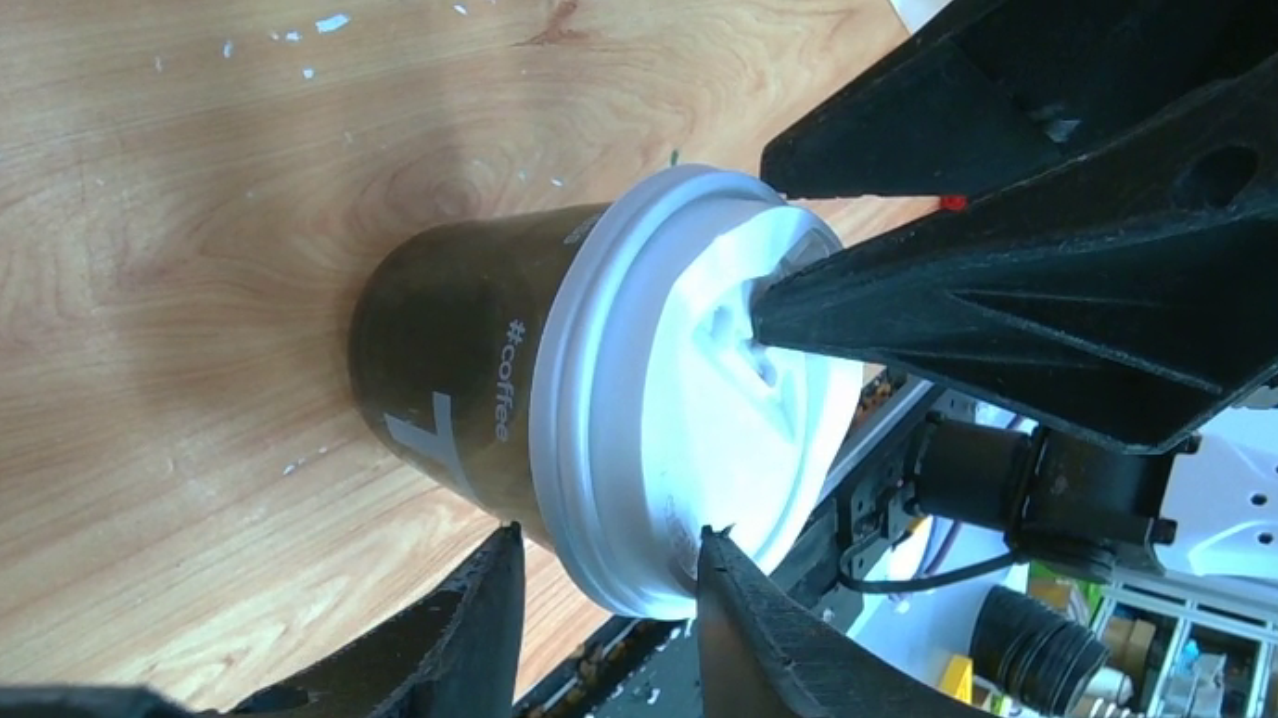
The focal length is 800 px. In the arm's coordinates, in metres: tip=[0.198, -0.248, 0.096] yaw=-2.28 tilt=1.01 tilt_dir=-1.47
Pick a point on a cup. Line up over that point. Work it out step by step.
Cup: pixel (570, 383)
Spot straight below the gripper: (607, 544)
Offset right in the image ≈ -0.013 m
Offset up in the image ≈ 0.032 m
Image right, in the arm's axes = (cos(yaw), sin(yaw)) = (cos(-2.28), sin(-2.28)) = (-0.651, -0.759)
Image up, in the arm's axes = (-sin(yaw), cos(yaw)) = (0.759, -0.651)
Move = offset right * image right + offset up * image up = -0.013 * (-0.651, -0.759) + 0.032 * (0.759, -0.651) = (0.033, -0.011) m
Goal = tip + move = (0.198, -0.248) + (0.033, -0.011) = (0.231, -0.259) m
Distance to move = sqrt(0.033^2 + (-0.011)^2) = 0.035 m
Lined up before moving (within 0.02 m)? 0.035 >= 0.02, so no
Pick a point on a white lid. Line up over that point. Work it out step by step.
White lid: pixel (690, 420)
Spot straight below the gripper: (607, 544)
Offset right in the image ≈ 0.007 m
Offset up in the image ≈ 0.024 m
Image right, in the arm's axes = (cos(yaw), sin(yaw)) = (cos(-2.28), sin(-2.28)) = (-0.651, -0.759)
Image up, in the arm's axes = (-sin(yaw), cos(yaw)) = (0.759, -0.651)
Move = offset right * image right + offset up * image up = 0.007 * (-0.651, -0.759) + 0.024 * (0.759, -0.651) = (0.014, -0.021) m
Goal = tip + move = (0.198, -0.248) + (0.014, -0.021) = (0.212, -0.269) m
Distance to move = sqrt(0.014^2 + (-0.021)^2) = 0.025 m
Lined up before moving (within 0.02 m)? 0.025 >= 0.02, so no
